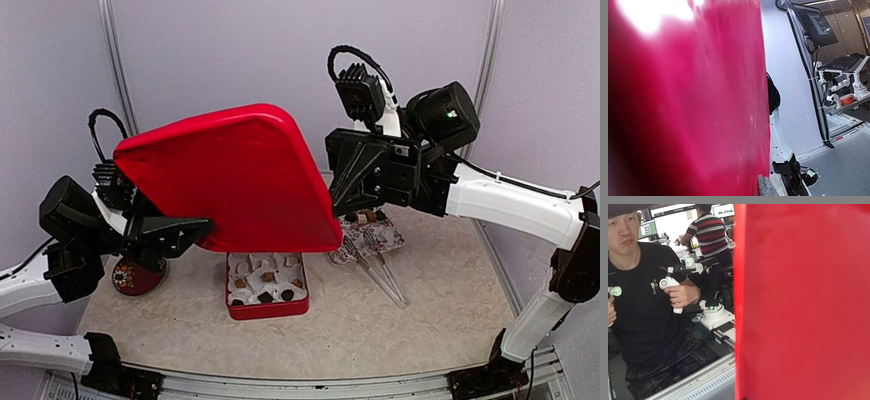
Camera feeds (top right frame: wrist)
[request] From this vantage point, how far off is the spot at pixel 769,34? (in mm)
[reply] about 767 mm
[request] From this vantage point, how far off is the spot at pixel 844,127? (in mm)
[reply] about 918 mm
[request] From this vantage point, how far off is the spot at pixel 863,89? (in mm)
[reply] about 1166 mm
